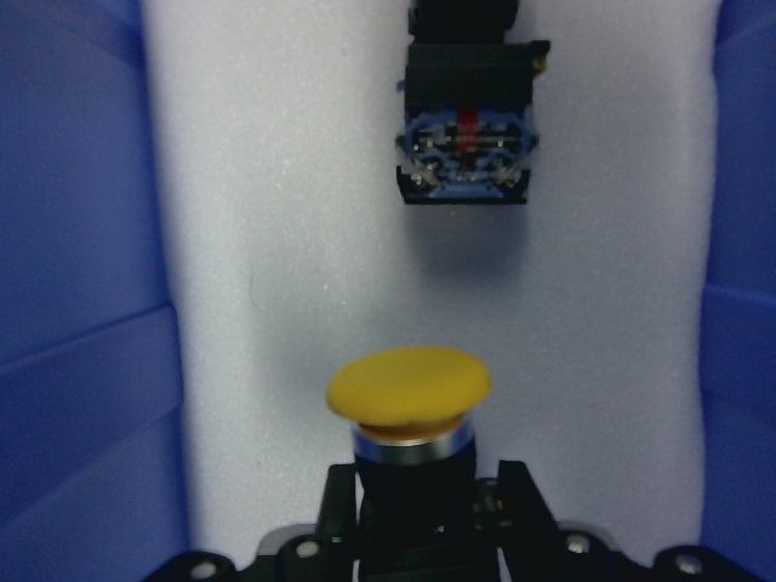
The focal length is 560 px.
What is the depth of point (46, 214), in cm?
12.7
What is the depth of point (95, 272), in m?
0.14
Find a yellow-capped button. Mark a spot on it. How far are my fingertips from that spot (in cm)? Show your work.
Where the fingertips would meet: pixel (434, 495), depth ≈ 16.0 cm
Yellow-capped button: pixel (405, 387), depth ≈ 13.0 cm
Ahead = object depth − fingertip depth = 13.0 − 16.0 = -3.0 cm
Right of the fingertips ≈ -0.9 cm
Down from the fingertips ≈ -3.6 cm
Distance = √(ahead² + right² + down²) = √((-3.0)² + (-0.9)² + (-3.6)²) = 4.8 cm
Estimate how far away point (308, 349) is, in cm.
18.5
